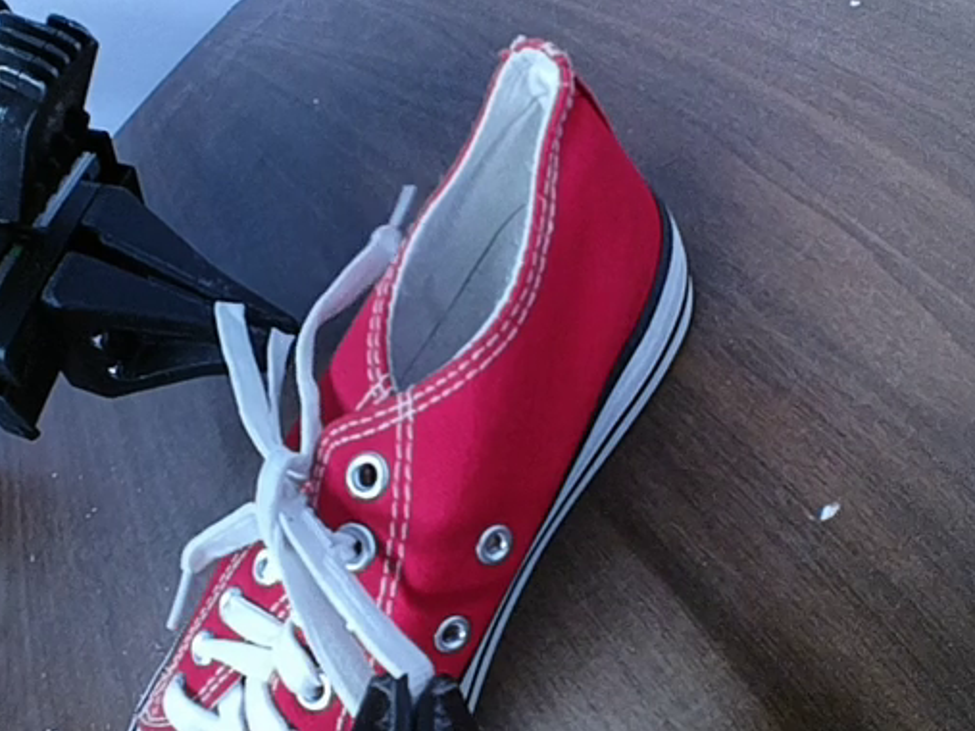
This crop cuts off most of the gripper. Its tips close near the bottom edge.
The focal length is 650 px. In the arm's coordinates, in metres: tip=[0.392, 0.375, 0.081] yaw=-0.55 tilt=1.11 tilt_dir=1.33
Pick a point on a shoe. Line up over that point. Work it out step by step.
Shoe: pixel (512, 339)
Spot straight below the gripper: (558, 708)
Gap right in the image: about 0.020 m, after correcting for the viewing angle (in raw pixels, the point is left of the landing spot)
Gap up in the image: about 0.065 m
Image right, in the arm's axes = (cos(yaw), sin(yaw)) = (cos(-0.55), sin(-0.55)) = (0.853, -0.523)
Image up, in the arm's axes = (-sin(yaw), cos(yaw)) = (0.523, 0.853)
Move = gap right * image right + gap up * image up = 0.020 * (0.853, -0.523) + 0.065 * (0.523, 0.853) = (0.051, 0.045) m
Target = tip + move = (0.392, 0.375) + (0.051, 0.045) = (0.443, 0.420) m
Distance to move = sqrt(0.051^2 + 0.045^2) = 0.068 m
Already lined up (within 0.02 m)? 0.068 >= 0.02, so no
